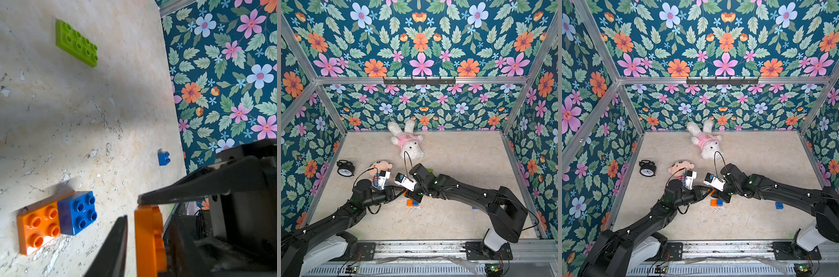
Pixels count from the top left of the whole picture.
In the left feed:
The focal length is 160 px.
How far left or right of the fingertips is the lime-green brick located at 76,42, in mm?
103 mm left
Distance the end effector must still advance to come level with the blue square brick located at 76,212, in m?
0.051 m
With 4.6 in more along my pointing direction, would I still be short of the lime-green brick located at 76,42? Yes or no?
Yes
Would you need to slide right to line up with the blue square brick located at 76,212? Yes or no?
No
